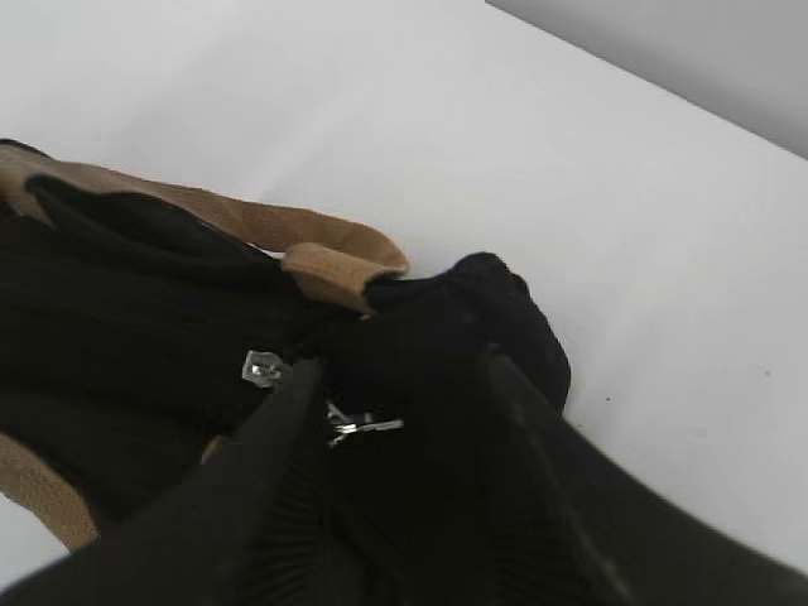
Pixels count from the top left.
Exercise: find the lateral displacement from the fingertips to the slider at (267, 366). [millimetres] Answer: left 32mm
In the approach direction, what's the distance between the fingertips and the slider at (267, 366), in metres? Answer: ~0.031m
